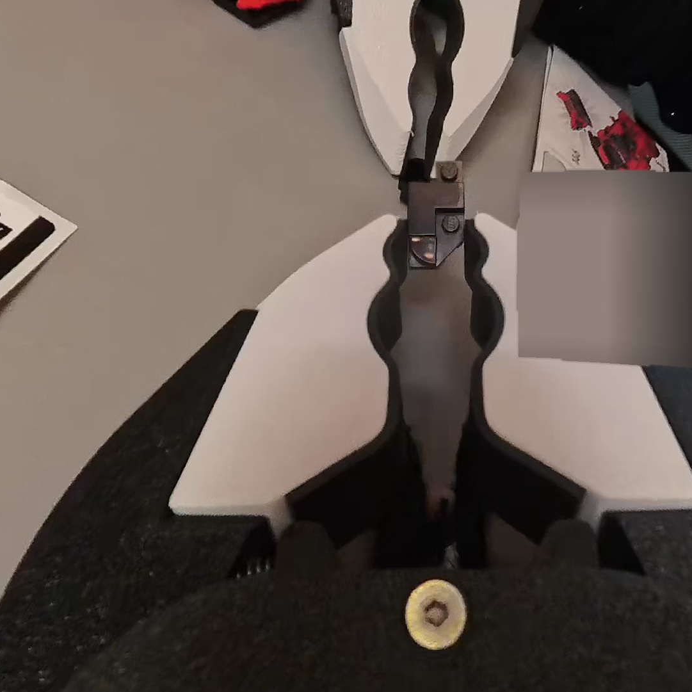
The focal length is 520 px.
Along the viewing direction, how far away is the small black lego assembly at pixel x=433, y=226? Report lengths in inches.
around 5.4 in
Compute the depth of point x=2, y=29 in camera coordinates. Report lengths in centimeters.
around 14.8 cm
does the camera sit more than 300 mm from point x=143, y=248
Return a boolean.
false
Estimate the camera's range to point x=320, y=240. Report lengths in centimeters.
around 17.2 cm
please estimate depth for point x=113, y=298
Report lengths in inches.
around 5.5 in
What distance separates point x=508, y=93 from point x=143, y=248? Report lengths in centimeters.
around 21.6 cm
